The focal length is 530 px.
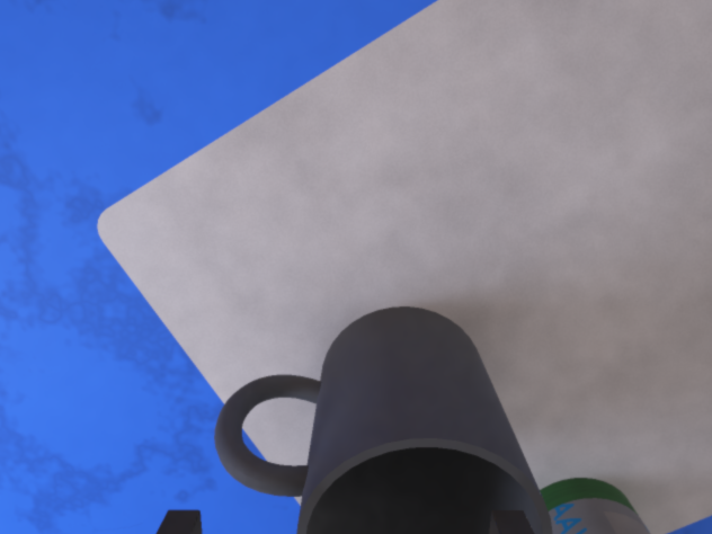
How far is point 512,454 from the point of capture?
0.533ft

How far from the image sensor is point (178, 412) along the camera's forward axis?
27.0 cm

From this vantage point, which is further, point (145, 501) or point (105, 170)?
point (145, 501)

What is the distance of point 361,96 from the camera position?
222 mm

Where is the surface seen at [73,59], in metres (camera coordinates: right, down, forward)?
(-0.116, -0.086, 0.219)

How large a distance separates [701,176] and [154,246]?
243 millimetres

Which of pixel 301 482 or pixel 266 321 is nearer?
pixel 301 482

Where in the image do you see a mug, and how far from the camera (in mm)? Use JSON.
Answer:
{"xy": [385, 408], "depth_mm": 172}

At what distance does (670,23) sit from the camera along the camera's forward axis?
21.1 centimetres

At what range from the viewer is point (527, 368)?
0.259m

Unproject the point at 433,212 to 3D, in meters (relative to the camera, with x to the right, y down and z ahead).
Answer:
(0.034, -0.024, 0.236)

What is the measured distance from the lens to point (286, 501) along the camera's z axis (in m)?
0.286

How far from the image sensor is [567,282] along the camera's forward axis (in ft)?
0.805

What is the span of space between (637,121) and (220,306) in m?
0.201

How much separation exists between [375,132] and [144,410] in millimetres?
179

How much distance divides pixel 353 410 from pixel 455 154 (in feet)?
0.383

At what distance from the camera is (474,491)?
8.80 inches

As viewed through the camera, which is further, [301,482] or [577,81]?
[577,81]
